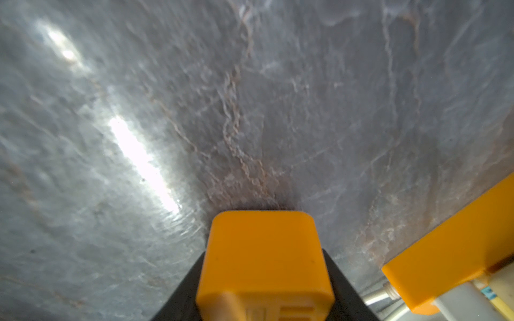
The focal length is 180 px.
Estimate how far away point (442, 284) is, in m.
0.13
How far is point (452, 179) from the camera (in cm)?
10.9
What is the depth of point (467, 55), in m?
0.07
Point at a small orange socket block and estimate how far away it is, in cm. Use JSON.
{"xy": [265, 280], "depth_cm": 6.1}
